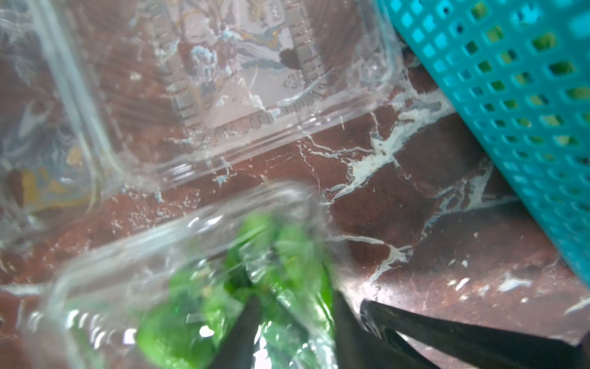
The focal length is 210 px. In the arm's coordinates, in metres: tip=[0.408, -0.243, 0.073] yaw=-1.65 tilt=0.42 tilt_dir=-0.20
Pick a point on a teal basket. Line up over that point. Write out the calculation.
Teal basket: pixel (502, 53)
Spot straight below the gripper: (290, 253)
Offset right in the image: about 0.087 m
Offset up in the image: about 0.102 m
Image right, in the arm's axes = (cos(yaw), sin(yaw)) = (cos(-1.65), sin(-1.65)) = (-0.079, -0.997)
Image up, in the arm's axes = (-sin(yaw), cos(yaw)) = (0.997, -0.079)
Move = offset right * image right + offset up * image up = 0.087 * (-0.079, -0.997) + 0.102 * (0.997, -0.079) = (0.095, -0.095) m
Goal = tip + move = (0.408, -0.243) + (0.095, -0.095) = (0.503, -0.338) m
Distance to move = sqrt(0.095^2 + (-0.095)^2) = 0.134 m
Lined up to begin with (within 0.02 m)? 0.134 >= 0.02, so no
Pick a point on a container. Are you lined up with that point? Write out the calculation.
Container: pixel (195, 83)
Spot straight below the gripper: (290, 253)
Offset right in the image: about -0.064 m
Offset up in the image: about 0.111 m
Image right, in the arm's axes = (cos(yaw), sin(yaw)) = (cos(-1.65), sin(-1.65)) = (-0.079, -0.997)
Image up, in the arm's axes = (-sin(yaw), cos(yaw)) = (0.997, -0.079)
Move = offset right * image right + offset up * image up = -0.064 * (-0.079, -0.997) + 0.111 * (0.997, -0.079) = (0.116, 0.055) m
Goal = tip + move = (0.408, -0.243) + (0.116, 0.055) = (0.524, -0.188) m
Distance to move = sqrt(0.116^2 + 0.055^2) = 0.128 m
Lined up (within 0.02 m)? 0.128 >= 0.02, so no
